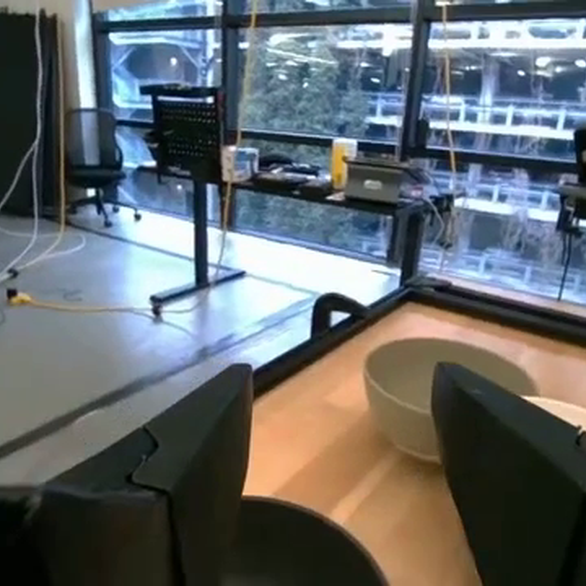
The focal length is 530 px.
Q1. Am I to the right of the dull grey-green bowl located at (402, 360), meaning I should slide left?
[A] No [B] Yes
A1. [A]

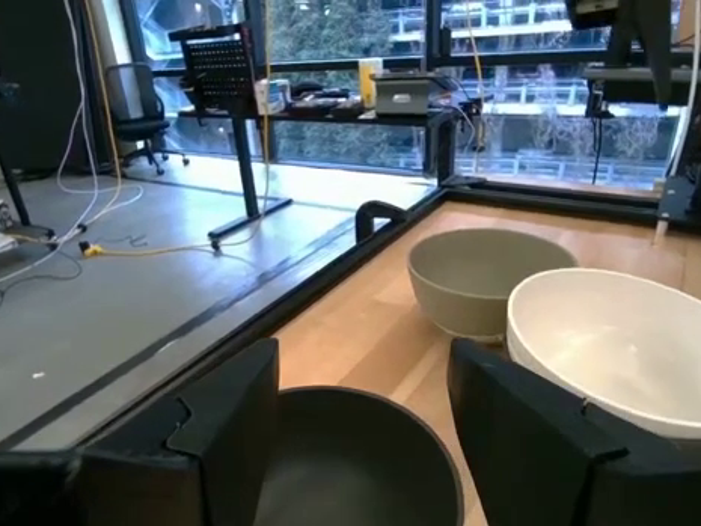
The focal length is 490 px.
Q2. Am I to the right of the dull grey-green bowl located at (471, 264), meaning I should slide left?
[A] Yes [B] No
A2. [B]

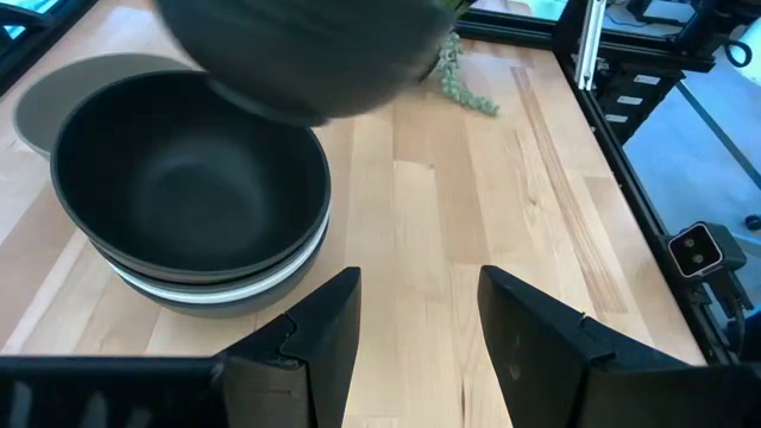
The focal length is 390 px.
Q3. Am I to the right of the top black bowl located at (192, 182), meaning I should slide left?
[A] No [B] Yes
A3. [B]

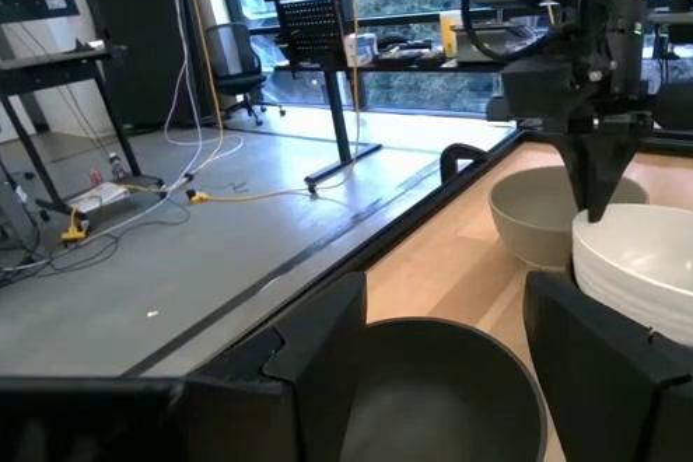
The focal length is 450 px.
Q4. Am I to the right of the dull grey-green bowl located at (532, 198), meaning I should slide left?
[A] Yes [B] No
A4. [B]

